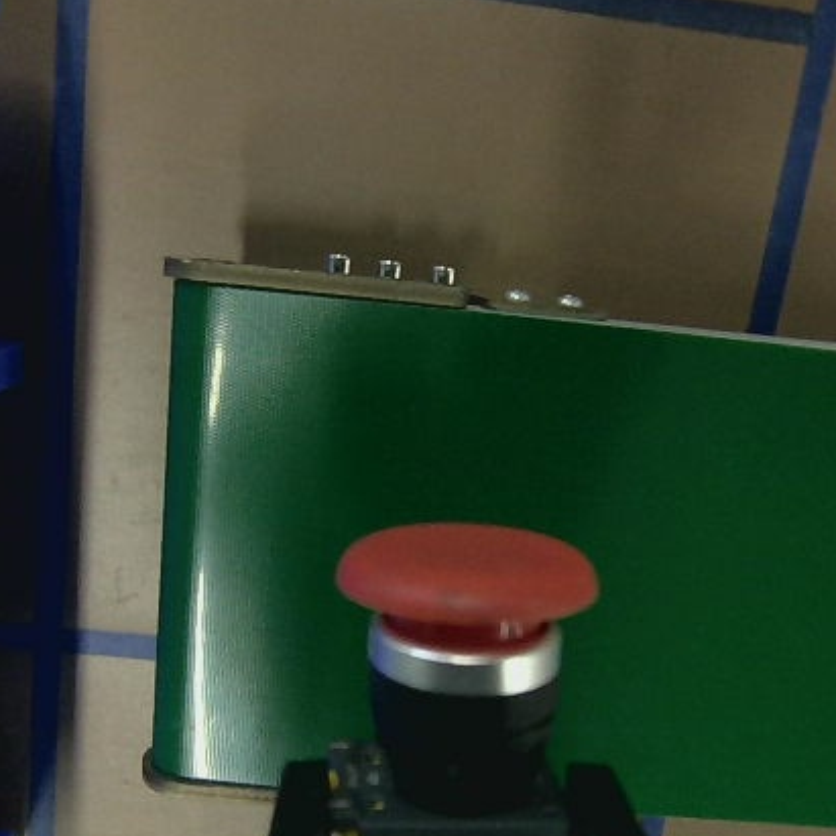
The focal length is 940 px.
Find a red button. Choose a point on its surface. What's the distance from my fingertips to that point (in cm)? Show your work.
Where the fingertips would meet: pixel (460, 818), depth ≈ 16.0 cm
Red button: pixel (426, 572), depth ≈ 14.6 cm
Forward = object depth − fingertip depth = 14.6 − 16.0 = -1.4 cm
Right of the fingertips ≈ -0.6 cm
Down from the fingertips ≈ -4.3 cm
Total distance = √(forward² + right² + down²) = √((-1.4)² + (-0.6)² + (-4.3)²) = 4.6 cm
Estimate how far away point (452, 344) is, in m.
0.257
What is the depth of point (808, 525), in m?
0.276
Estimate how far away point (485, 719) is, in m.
0.138
